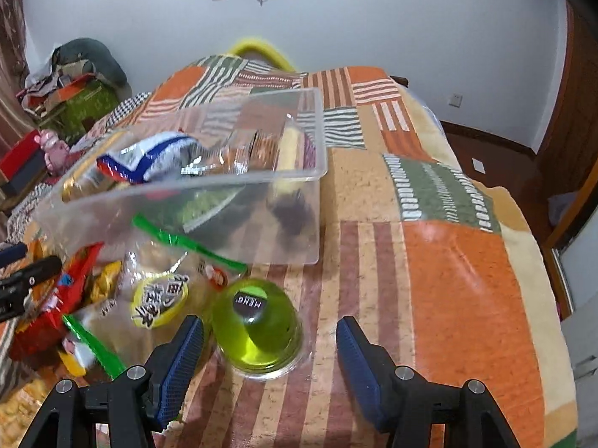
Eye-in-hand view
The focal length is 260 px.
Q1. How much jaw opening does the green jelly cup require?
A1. Approx. 4.4 cm

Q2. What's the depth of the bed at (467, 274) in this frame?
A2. Approx. 13.6 cm

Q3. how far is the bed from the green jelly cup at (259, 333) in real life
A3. Approx. 13.8 cm

